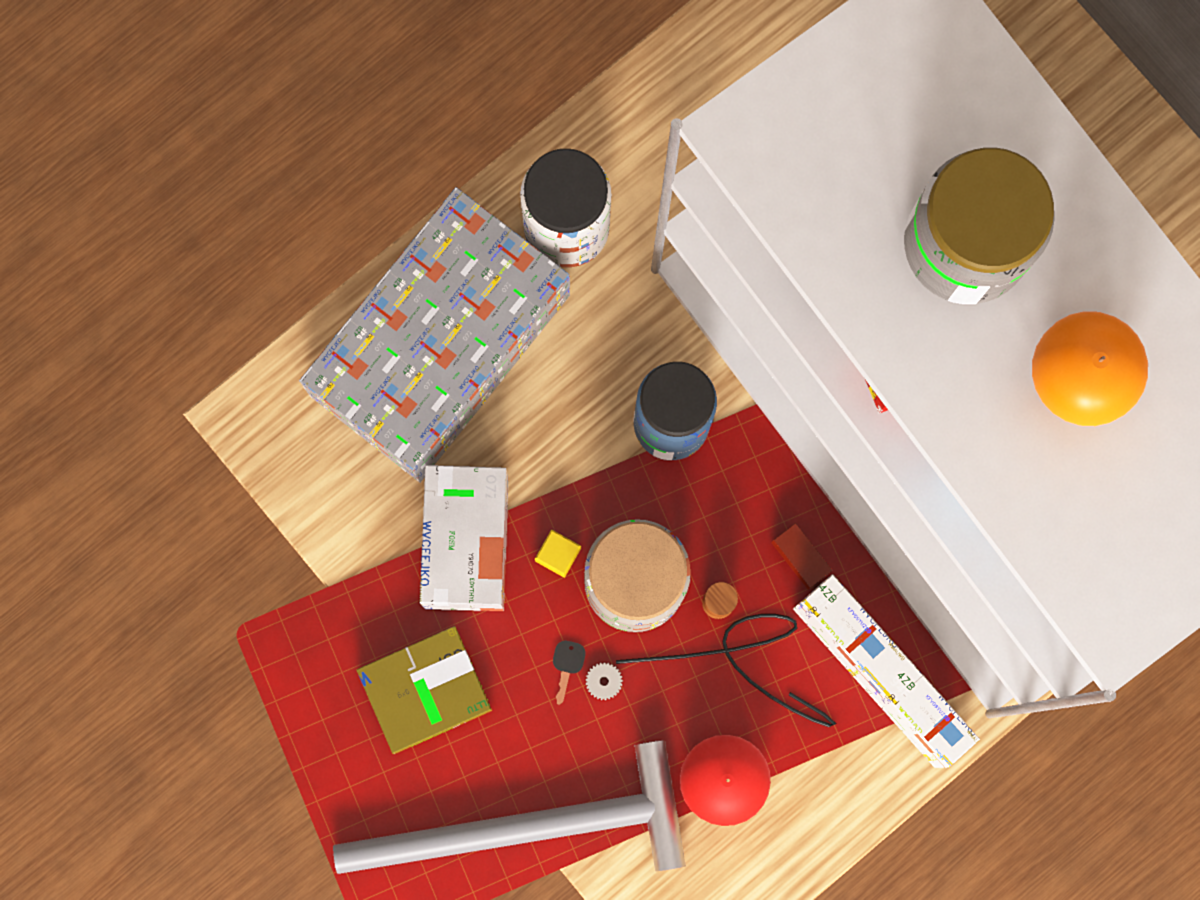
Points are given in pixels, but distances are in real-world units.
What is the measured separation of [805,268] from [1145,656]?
0.35 meters

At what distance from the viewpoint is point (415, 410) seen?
2174 mm

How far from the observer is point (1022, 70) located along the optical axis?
178.7 cm

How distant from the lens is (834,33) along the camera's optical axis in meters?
1.79

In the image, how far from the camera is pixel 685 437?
6.995 ft

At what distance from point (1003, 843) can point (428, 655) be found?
106.5 cm

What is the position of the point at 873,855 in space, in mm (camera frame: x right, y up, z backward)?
(325, -481, -3024)

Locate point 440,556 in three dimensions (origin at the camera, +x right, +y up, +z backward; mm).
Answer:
(-136, -91, -2175)

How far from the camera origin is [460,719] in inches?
87.03

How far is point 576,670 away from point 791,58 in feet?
2.20

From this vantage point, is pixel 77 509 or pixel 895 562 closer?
pixel 895 562

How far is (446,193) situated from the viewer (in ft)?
10.24

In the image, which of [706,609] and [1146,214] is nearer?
[1146,214]

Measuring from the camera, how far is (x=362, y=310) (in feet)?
7.17

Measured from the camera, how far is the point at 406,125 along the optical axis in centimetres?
313.3

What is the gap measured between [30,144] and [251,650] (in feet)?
3.65

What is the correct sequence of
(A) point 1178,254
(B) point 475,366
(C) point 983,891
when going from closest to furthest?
(A) point 1178,254, (B) point 475,366, (C) point 983,891
